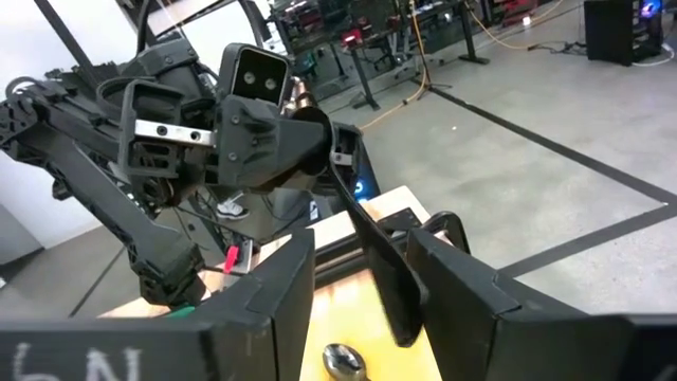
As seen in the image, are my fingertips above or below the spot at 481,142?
In the image, the fingertips are below the spot at 481,142.
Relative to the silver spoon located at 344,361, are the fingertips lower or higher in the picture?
In the picture, the fingertips appear higher than the silver spoon located at 344,361.
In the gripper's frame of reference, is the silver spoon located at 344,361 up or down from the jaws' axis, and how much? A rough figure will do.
The gripper should go 25 cm down.
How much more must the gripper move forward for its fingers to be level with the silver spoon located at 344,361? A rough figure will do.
The silver spoon located at 344,361 is 19 cm ahead.
